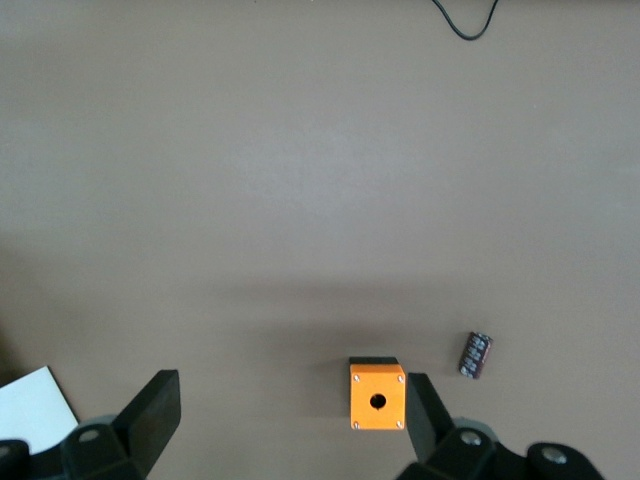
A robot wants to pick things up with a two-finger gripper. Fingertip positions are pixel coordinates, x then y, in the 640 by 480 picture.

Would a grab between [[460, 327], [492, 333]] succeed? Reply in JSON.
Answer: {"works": false, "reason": "slips"}

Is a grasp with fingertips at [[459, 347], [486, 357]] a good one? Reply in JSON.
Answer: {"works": true}

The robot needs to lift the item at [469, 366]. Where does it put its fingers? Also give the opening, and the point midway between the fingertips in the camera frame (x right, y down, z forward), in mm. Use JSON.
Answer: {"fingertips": [[453, 339], [492, 366]], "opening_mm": 73, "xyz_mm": [222, 165, 569]}

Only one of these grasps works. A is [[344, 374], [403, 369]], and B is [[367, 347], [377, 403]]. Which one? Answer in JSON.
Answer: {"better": "A", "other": "finger_hits_object"}

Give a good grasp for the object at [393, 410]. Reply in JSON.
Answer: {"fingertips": [[342, 391], [400, 391]]}

